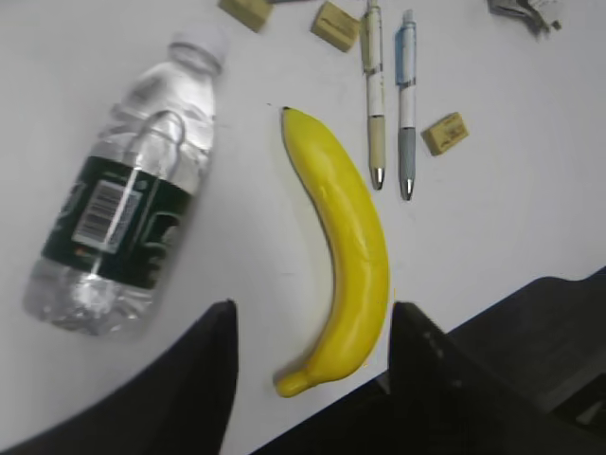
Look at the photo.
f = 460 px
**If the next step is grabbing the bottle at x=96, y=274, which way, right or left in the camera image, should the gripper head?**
Left

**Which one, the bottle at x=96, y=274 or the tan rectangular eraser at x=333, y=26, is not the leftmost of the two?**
The tan rectangular eraser

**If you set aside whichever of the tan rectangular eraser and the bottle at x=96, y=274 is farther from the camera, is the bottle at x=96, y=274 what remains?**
Yes

